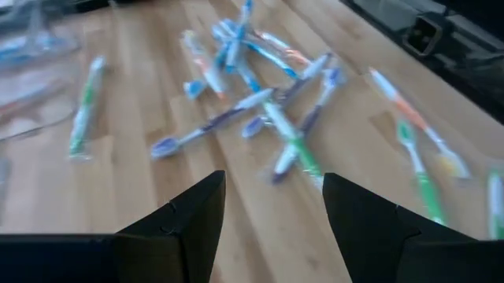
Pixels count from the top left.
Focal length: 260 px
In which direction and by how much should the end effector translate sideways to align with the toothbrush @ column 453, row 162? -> 8.0 inches right
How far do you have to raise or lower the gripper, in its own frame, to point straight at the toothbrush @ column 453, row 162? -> 2.2 inches down
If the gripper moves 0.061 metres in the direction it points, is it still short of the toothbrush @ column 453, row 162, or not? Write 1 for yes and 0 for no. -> 1
